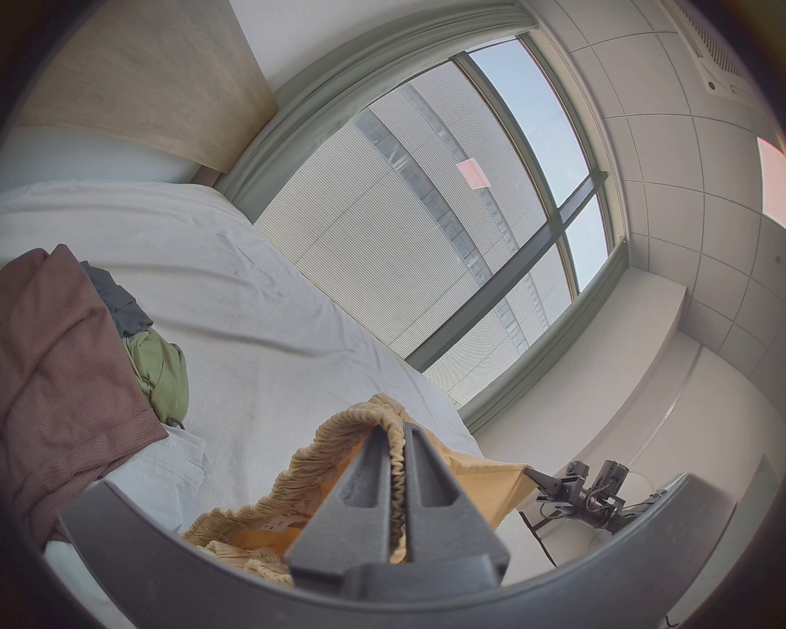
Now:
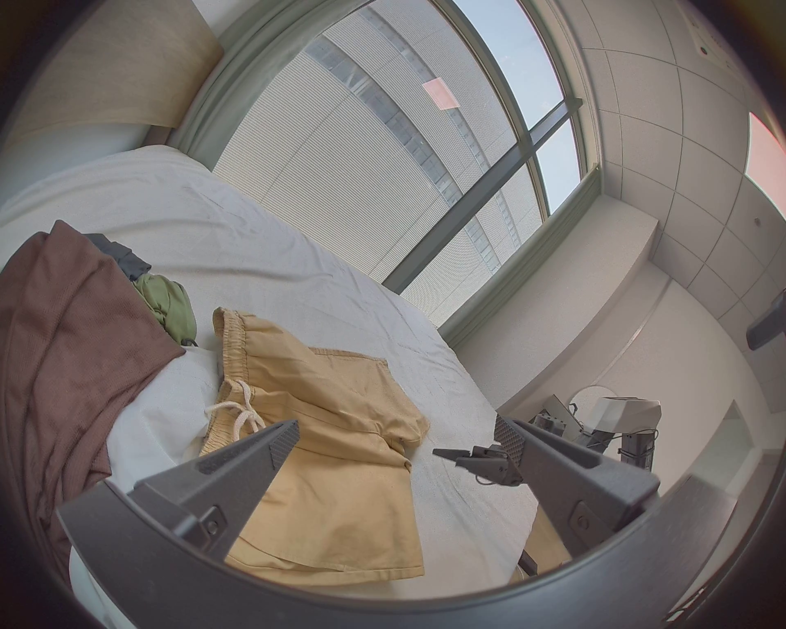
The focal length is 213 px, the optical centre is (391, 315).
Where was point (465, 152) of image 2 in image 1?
[493, 229]
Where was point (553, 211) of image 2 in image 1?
[582, 290]
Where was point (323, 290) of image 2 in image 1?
[342, 369]
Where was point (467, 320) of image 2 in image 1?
[491, 403]
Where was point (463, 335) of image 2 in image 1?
[486, 418]
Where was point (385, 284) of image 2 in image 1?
[408, 360]
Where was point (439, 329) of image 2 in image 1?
[460, 411]
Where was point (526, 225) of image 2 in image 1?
[555, 306]
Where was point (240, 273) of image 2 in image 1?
[254, 342]
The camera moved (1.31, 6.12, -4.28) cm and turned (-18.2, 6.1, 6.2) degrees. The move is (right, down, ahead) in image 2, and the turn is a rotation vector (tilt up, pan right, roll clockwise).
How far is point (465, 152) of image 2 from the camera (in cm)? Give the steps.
In image 1: (493, 229)
Lens distortion: too large to triangulate
Depth by eye ≈ 122.3 cm
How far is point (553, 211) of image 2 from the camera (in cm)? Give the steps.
In image 1: (582, 290)
Lens distortion: too large to triangulate
Depth by eye ≈ 182.3 cm
